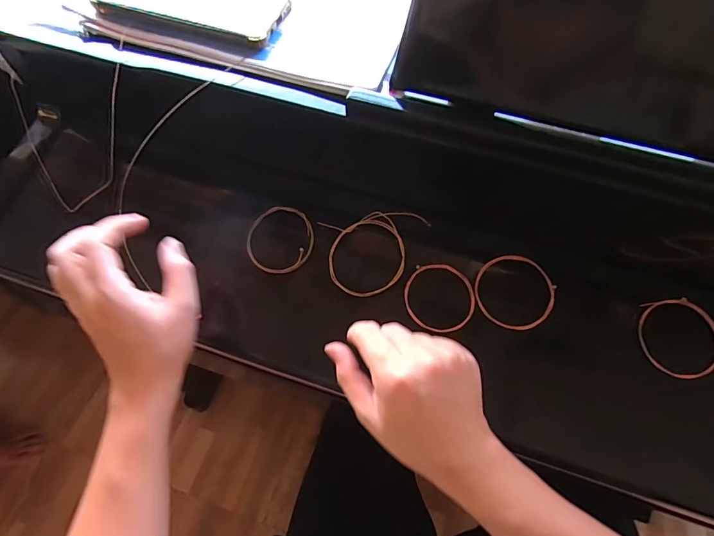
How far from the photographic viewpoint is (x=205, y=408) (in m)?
1.015

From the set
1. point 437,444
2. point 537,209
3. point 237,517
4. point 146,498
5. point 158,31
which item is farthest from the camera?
point 237,517

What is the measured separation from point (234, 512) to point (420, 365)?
907 mm

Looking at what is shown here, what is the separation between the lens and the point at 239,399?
103.6 centimetres

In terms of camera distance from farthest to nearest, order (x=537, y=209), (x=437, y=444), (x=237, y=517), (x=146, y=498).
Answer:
(x=237, y=517), (x=537, y=209), (x=146, y=498), (x=437, y=444)

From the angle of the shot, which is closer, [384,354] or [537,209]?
[384,354]

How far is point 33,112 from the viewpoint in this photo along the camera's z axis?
0.451 meters

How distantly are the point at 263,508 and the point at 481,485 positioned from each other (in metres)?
0.862

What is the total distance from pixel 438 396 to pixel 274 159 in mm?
381

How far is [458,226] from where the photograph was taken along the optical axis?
1.684ft

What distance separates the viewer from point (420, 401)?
0.842 feet

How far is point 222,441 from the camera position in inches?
39.54

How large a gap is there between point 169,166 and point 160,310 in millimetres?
260

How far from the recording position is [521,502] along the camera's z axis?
0.261m

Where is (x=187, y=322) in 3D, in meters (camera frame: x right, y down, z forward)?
(-0.130, 0.042, 0.313)

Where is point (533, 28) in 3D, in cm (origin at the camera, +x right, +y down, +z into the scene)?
(38.0, -51.3, 87.4)

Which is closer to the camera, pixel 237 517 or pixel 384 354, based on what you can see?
pixel 384 354

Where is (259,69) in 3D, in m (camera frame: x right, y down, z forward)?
(-0.083, -0.170, 0.349)

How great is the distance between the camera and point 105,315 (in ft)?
0.943

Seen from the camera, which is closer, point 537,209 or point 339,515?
point 537,209

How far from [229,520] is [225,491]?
61 mm

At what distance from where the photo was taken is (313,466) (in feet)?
1.886

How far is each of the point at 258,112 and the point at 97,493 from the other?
1.359 ft
